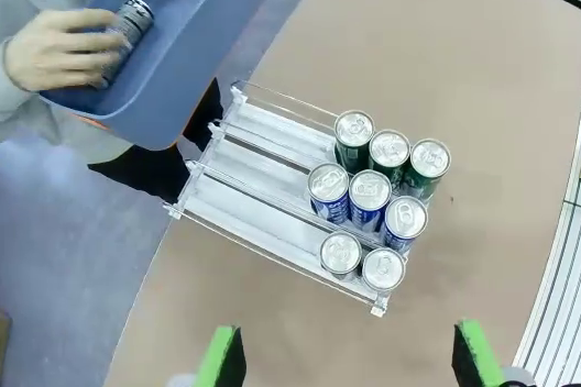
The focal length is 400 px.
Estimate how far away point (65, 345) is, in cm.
137.0
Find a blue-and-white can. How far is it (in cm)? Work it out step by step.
Pixel: (407, 216)
Edge pixels: (385, 214), (421, 232)
Size in pixels = sqrt((421 - 385)**2 + (232 - 214)**2) = 40 px
Physical size ~ 4.9 cm
Depth = focal length * physical size / size in pixels = 400 * 4.9 / 40 = 49.0 cm
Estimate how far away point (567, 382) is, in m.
0.656
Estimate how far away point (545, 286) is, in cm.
71.1
